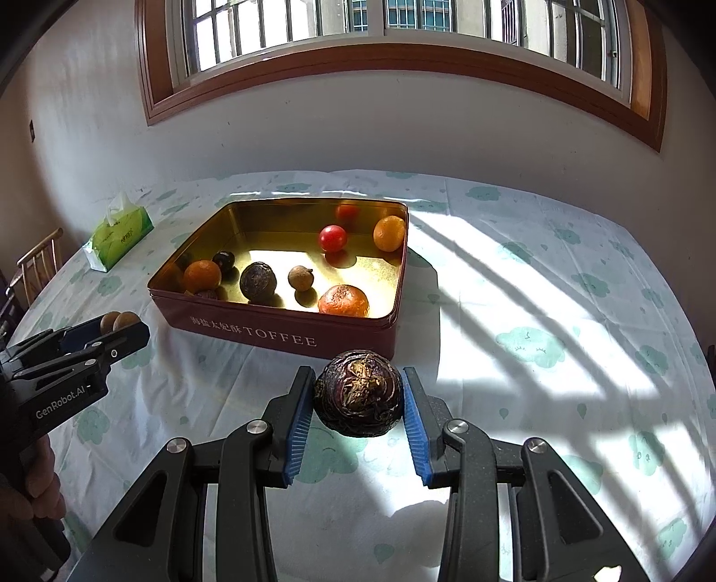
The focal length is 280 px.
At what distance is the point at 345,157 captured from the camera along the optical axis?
0.598m

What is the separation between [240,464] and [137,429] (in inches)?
7.55

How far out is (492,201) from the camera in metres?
0.401

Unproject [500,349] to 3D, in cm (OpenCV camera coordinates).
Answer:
(12.0, 3.7, 20.5)

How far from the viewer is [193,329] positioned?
229 millimetres

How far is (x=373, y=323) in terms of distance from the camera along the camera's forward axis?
0.171m

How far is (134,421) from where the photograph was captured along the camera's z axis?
163 millimetres

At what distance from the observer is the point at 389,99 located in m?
0.478

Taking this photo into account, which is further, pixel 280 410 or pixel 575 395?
pixel 575 395

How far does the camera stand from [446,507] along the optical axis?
126 millimetres

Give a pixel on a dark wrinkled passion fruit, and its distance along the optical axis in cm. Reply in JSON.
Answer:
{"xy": [358, 393], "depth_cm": 9.9}

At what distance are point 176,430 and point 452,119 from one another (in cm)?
68.2

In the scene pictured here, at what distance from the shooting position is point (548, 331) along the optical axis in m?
0.212

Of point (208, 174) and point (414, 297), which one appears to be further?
point (208, 174)

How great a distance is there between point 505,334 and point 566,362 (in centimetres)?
6.7

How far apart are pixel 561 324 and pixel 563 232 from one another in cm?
22.7

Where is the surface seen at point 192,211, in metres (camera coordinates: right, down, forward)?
(-0.316, -0.181, 0.445)

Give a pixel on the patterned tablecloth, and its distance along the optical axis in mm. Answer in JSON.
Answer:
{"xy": [560, 314], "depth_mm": 226}

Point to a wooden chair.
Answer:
(38, 264)

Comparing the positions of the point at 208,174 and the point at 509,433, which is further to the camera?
the point at 208,174
